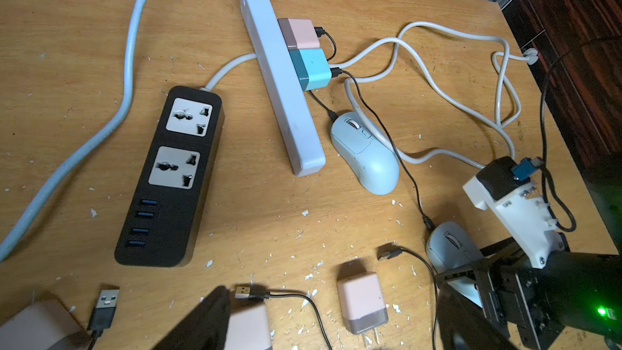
1. Is my end effector aligned on the white power strip at 304,151 inside 4 cm? Format: JSON
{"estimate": true}
2. How far to the side of the end effector does the blue mouse at 370,158 lie? Report lengths in centimetres. Format: JSON Count right as positive.
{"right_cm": 4.9}
3. How far must the end effector move forward until its tips are level with the white power strip at 304,151? Report lengths in centimetres. Format: JSON
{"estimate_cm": 15.5}
4. Given the gripper's current pointing direction, how far ahead of the fingertips is the blue mouse at 370,158? Report lengths in centimetres. Format: JSON
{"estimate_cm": 18.7}
